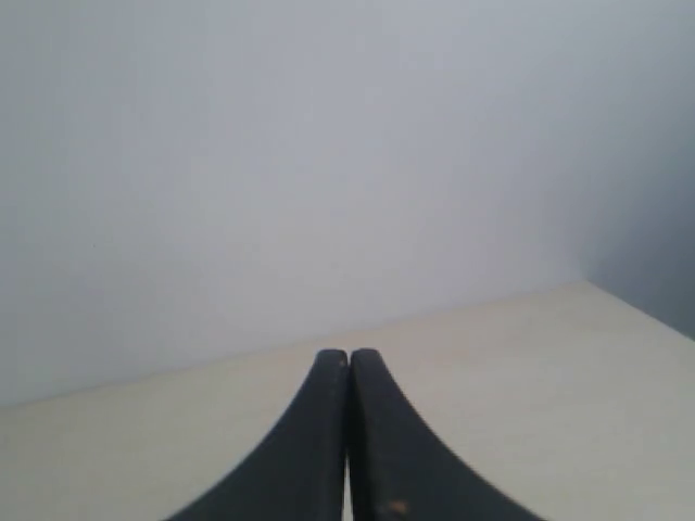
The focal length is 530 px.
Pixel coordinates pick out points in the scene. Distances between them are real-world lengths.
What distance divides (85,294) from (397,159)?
0.40 meters

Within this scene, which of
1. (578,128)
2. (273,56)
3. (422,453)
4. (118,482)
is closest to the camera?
(422,453)

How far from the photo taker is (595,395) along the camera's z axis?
50.4cm

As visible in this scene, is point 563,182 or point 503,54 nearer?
point 503,54

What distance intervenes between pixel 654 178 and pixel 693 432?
13.88 inches

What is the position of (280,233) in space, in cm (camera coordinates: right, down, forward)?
(-7.8, -0.7, 63.6)

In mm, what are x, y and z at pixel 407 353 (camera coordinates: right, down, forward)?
(73, 134, 631)

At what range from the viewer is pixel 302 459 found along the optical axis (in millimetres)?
75

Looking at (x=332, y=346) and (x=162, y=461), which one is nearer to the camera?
(x=162, y=461)

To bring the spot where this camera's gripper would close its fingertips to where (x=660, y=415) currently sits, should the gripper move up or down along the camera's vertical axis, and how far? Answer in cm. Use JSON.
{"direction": "down", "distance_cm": 11.9}

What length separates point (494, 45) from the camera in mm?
581

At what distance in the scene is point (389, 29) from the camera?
0.56m

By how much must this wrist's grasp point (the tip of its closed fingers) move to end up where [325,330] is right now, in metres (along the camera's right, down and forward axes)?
(-0.026, 0.086, 0.576)

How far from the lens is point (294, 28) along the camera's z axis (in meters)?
0.54

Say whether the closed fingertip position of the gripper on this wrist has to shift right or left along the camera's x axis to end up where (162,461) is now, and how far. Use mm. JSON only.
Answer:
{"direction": "left", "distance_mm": 175}

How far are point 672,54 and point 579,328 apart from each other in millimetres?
332

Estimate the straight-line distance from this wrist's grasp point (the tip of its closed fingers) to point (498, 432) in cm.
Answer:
40.5

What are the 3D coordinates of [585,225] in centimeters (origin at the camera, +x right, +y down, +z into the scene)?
(30.8, -1.9, 69.1)

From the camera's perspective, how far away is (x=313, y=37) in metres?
0.55

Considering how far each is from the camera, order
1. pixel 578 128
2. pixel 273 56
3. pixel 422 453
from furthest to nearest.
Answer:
pixel 578 128 > pixel 273 56 > pixel 422 453

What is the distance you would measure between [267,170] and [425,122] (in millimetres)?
186

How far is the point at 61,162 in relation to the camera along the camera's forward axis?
565 mm

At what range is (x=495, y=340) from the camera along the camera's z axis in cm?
62.9

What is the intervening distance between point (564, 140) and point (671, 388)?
0.968 feet

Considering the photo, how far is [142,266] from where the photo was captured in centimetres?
62.6

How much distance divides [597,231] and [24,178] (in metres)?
0.68

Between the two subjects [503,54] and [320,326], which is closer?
[503,54]
